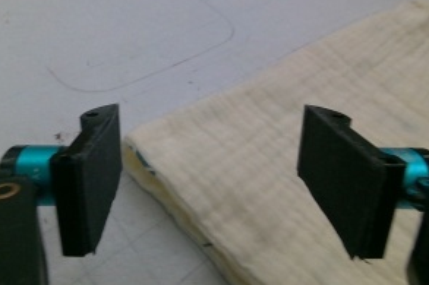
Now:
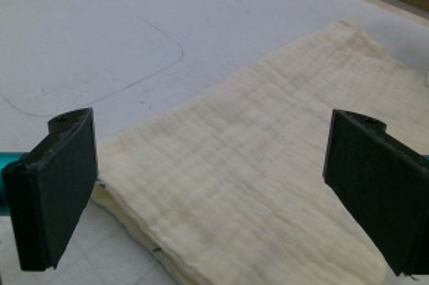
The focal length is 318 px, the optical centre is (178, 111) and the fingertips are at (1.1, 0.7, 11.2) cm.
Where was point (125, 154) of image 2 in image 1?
[175, 139]
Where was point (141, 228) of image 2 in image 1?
[191, 221]
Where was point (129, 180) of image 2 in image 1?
[180, 168]
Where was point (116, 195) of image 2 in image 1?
[166, 183]
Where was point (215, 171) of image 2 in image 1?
[271, 164]
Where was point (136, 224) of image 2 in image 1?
[186, 215]
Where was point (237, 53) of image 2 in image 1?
[294, 33]
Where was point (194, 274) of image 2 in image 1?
[248, 276]
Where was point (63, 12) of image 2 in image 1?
out of view
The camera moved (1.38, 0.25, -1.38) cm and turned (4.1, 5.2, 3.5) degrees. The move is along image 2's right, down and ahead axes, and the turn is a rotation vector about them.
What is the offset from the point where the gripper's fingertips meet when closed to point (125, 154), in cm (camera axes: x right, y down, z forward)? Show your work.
Match in image 1: (175, 139)
Lens distortion: small
Corrected for the turn = (175, 139) rotated by (-4.1, -5.2, -3.5) degrees = (148, 163)
Parallax in x = 148 - 125 = 23 px
Pixels from centre = 148 - 178 = -30 px
Depth = (focal length * move right - pixels from centre * move ahead) / parallax = (318 * 1.38 - (-30) * (-1.38)) / 23 = (438.84 - 41.4) / 23 = 397.44 / 23 = 17.3 cm
Right of the camera = (x - centre x) * depth / focal length = (125 - 178) * 17.3 / 318 = -2.9 cm
Down from the camera = (y - centre y) * depth / focal length = (154 - 111) * 17.3 / 318 = 2.3 cm
Offset = (right, down, depth) - fingertips = (-2.9, 2.3, 17.3) - (1.1, 0.7, 11.2) = (-4.0, 1.6, 6.1) cm
Would the fingertips close on that exact spot? no
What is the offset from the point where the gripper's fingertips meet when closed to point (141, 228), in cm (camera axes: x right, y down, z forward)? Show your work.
Match in image 1: (191, 221)
Lens distortion: small
Corrected for the turn = (191, 221) rotated by (-4.1, -5.2, -3.5) degrees = (170, 247)
Parallax in x = 170 - 141 = 29 px
Pixels from centre = 170 - 178 = -8 px
Depth = (focal length * move right - pixels from centre * move ahead) / parallax = (318 * 1.38 - (-8) * (-1.38)) / 29 = (438.84 - 11.04) / 29 = 427.8 / 29 = 14.8 cm
Right of the camera = (x - centre x) * depth / focal length = (141 - 178) * 14.8 / 318 = -1.7 cm
Down from the camera = (y - centre y) * depth / focal length = (228 - 111) * 14.8 / 318 = 5.4 cm
Offset = (right, down, depth) - fingertips = (-1.7, 5.4, 14.8) - (1.1, 0.7, 11.2) = (-2.8, 4.7, 3.6) cm
Would the fingertips close on that exact spot? no
